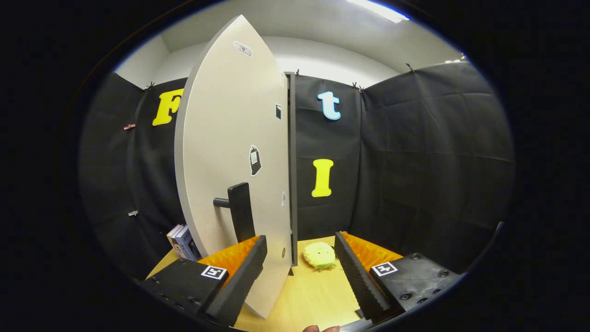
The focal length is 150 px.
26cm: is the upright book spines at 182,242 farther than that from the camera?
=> yes
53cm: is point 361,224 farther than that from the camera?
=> yes
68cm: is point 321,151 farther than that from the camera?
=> yes
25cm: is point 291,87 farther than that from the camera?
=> yes
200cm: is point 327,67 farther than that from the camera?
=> no
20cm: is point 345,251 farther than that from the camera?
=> no
